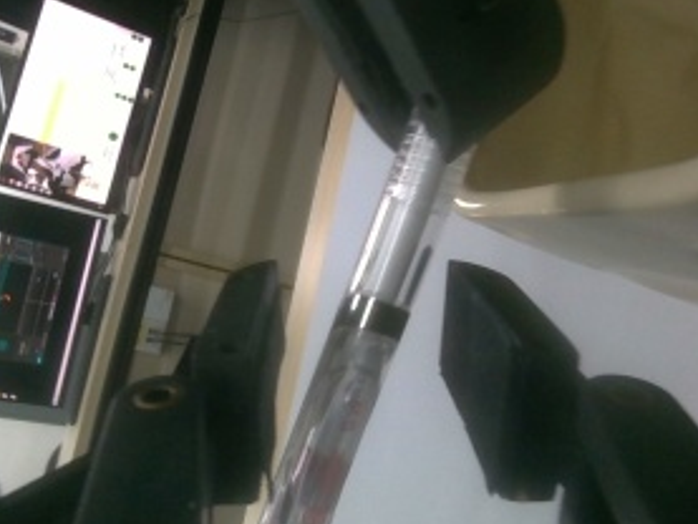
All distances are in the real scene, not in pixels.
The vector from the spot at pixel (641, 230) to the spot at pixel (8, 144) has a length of one hundred ninety centimetres.
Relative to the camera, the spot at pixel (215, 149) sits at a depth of one hundred fifty-eight centimetres.
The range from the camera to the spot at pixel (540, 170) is sixteen centimetres.
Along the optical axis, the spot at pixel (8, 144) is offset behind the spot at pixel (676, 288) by one hundred forty-six centimetres.
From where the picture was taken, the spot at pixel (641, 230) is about ten centimetres away.
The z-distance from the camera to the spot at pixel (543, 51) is eight centimetres.
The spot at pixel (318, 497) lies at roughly nine centimetres from the camera.
